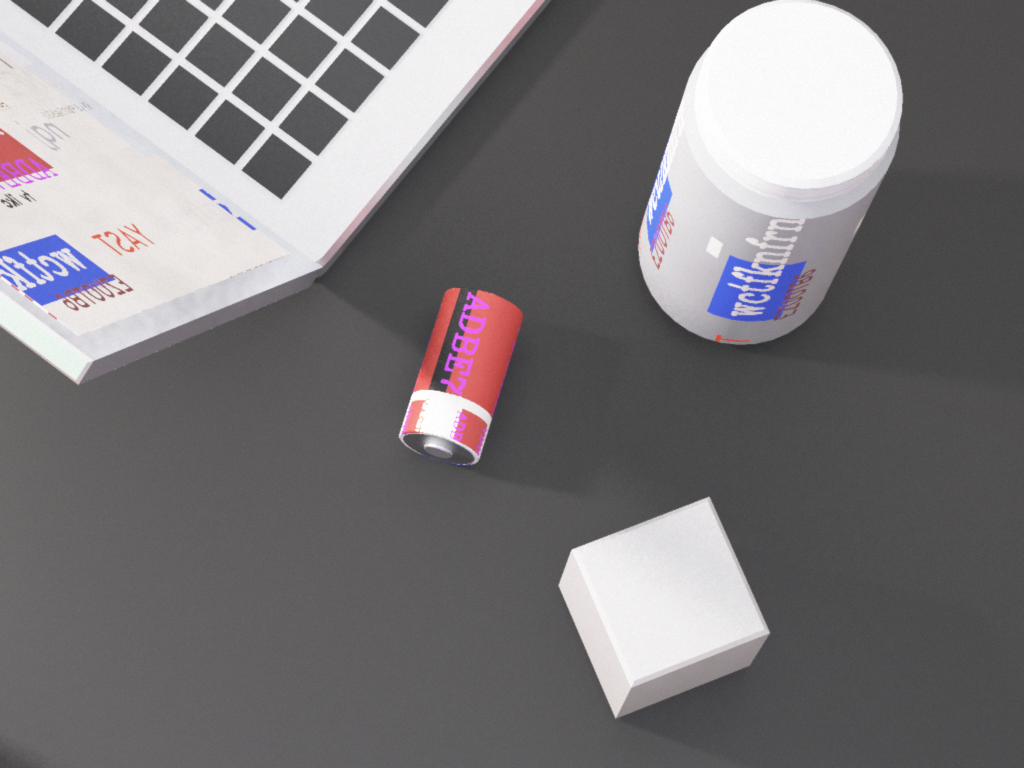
**Question:** What's the length of the vector from the jar at (769, 170) to the point at (578, 16)? In cm, please. Roughly is fine.
**Answer:** 18

**Question:** how far away is the battery at (461, 376) from the camera in this shot
In cm, please. Roughly is fine.
**Answer:** 108

**Question:** Based on this photo, what's the distance between the battery at (461, 376) and the block at (662, 607)? In cm, please. Roughly is fine.
**Answer:** 10

**Question:** I'd like to know the distance between the point at (430, 387) and the point at (491, 201). In cm, please. Roughly is fine.
**Answer:** 8

**Question:** Tell me how far it is between the point at (248, 741) and the point at (549, 178). In cm, please. Roughly is fine.
**Answer:** 21

